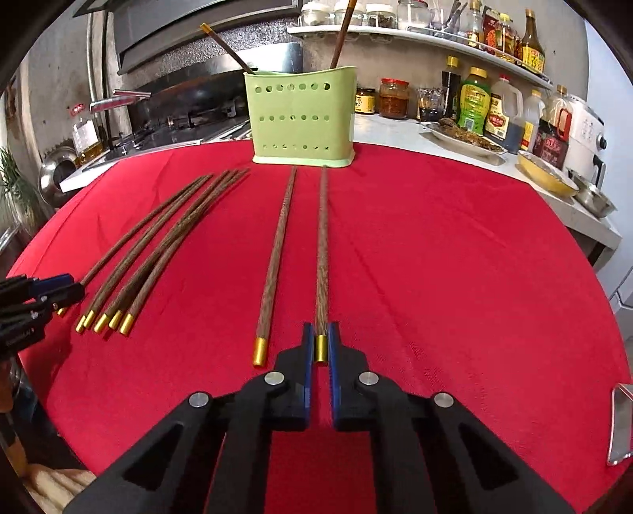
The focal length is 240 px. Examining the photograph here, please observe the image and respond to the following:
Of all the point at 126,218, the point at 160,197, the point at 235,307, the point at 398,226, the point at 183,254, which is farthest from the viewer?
the point at 160,197

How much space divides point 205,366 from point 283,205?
0.523 feet

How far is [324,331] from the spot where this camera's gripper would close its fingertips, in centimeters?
0.4

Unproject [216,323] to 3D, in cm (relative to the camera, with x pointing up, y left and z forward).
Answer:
(-3.3, 6.3, 13.8)

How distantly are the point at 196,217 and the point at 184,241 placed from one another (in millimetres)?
32

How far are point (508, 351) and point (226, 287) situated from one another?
0.197 m

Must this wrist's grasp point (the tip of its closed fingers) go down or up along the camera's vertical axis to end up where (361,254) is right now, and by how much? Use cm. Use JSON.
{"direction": "up", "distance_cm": 4.8}

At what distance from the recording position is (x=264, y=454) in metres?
0.048

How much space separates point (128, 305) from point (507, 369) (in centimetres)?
26.9

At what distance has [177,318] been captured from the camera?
14.0 cm

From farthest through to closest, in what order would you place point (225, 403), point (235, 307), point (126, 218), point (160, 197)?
point (160, 197), point (126, 218), point (235, 307), point (225, 403)

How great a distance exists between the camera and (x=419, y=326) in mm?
137

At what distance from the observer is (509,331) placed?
127mm

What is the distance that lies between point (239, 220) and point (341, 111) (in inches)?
7.02

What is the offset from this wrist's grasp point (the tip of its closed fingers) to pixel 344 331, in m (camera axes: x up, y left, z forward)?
(0.001, -0.013, 0.007)

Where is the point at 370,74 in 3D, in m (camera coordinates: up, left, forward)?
(0.624, -0.161, 0.577)

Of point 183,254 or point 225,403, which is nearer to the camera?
point 225,403

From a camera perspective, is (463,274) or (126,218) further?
(126,218)

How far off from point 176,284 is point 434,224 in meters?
0.228

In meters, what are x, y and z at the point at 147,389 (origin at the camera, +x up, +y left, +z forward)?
(-0.070, 0.101, 0.104)

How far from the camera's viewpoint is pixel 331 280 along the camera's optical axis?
16.3 centimetres

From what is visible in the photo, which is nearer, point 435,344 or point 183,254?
point 435,344

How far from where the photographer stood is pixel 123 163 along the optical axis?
0.433 m

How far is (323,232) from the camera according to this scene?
19.4 centimetres

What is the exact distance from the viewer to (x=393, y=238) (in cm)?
19.3

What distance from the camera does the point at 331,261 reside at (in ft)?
0.576

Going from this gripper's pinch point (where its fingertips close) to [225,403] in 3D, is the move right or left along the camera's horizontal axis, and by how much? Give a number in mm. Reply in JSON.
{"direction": "left", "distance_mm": 32}
